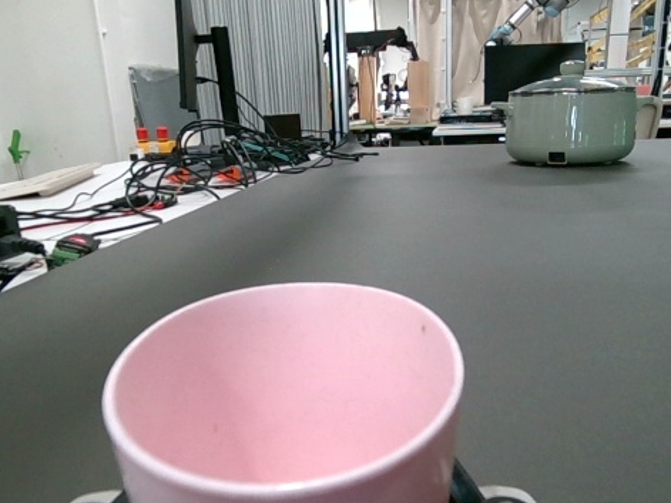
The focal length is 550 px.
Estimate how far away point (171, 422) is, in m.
0.12
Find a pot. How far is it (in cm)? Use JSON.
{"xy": [573, 117], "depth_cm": 100.7}
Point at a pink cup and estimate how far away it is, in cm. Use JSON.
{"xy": [281, 416], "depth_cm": 13.9}
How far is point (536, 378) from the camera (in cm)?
26.8
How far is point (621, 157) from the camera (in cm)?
104.0
